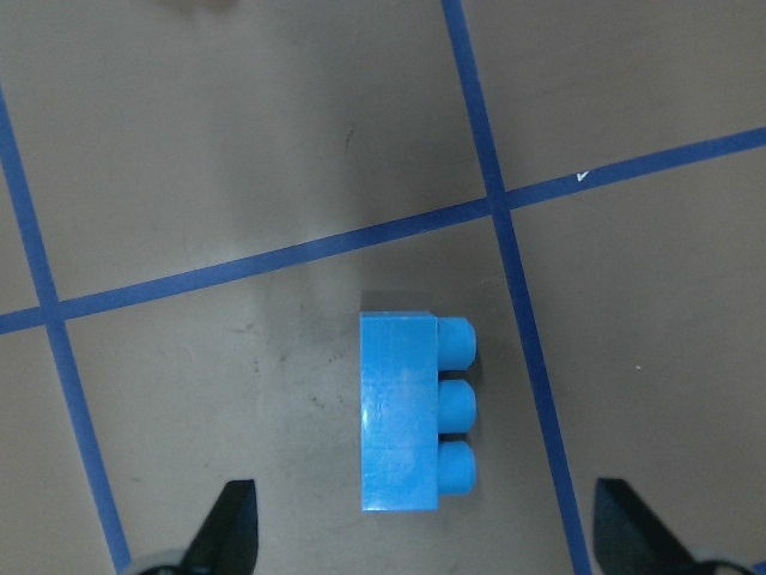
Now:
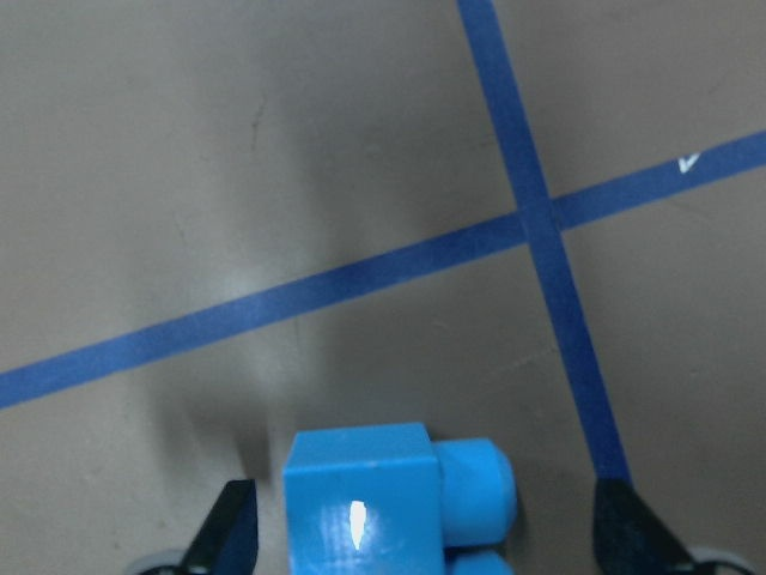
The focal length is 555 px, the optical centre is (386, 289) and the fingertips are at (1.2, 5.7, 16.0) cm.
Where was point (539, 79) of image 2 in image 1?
[502, 125]
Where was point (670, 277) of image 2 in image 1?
[569, 239]
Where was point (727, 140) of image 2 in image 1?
[604, 165]
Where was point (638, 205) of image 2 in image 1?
[553, 198]
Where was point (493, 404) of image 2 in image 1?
[468, 303]
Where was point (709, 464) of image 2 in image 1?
[585, 345]
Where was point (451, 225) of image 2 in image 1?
[450, 203]
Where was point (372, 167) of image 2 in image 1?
[409, 167]
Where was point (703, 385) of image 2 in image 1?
[583, 301]
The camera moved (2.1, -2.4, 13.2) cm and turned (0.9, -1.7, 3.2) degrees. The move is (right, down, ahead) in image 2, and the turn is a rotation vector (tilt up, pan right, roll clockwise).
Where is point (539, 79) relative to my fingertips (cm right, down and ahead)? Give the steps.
In image 1: (502, 125)
Lens distortion: small
Without the rotation = (502, 125) rotated by (-0.9, 1.7, -3.2) degrees = (510, 127)
Disparity in y = 127 - 79 = 48 px
Pixels from centre = 127 - 289 = -162 px
Depth = (focal length * move down - pixels from centre * move ahead) / disparity = (555 * (-2.4) - (-162) * 13.2) / 48 = (-1332 - (-2138.4)) / 48 = 806.4 / 48 = 16.8 cm
Right of the camera = (x - centre x) * depth / focal length = (539 - 386) * 16.8 / 555 = 4.6 cm
Down from the camera = (y - centre y) * depth / focal length = (79 - 289) * 16.8 / 555 = -6.4 cm
Offset = (right, down, depth) - fingertips = (4.6, -6.4, 16.8) - (1.2, 5.7, 16.0) = (3.4, -12.1, 0.8) cm
Between the fingers? no
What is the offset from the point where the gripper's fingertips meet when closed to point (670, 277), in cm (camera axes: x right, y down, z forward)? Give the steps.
In image 1: (569, 239)
Lens distortion: small
Without the rotation = (569, 239) rotated by (-0.9, 1.7, -3.2) degrees = (584, 237)
Disparity in x = 584 - 670 = -86 px
Pixels from centre = 584 - 386 = 198 px
Depth = (focal length * move right - pixels from centre * move ahead) / disparity = (555 * 2.1 - 198 * 13.2) / (-86) = (1165.5 - 2613.6) / (-86) = -1448.1 / (-86) = 16.8 cm
Right of the camera = (x - centre x) * depth / focal length = (670 - 386) * 16.8 / 555 = 8.6 cm
Down from the camera = (y - centre y) * depth / focal length = (277 - 289) * 16.8 / 555 = -0.4 cm
Offset = (right, down, depth) - fingertips = (8.6, -0.4, 16.8) - (1.2, 5.7, 16.0) = (7.4, -6.1, 0.8) cm
Between the fingers? no
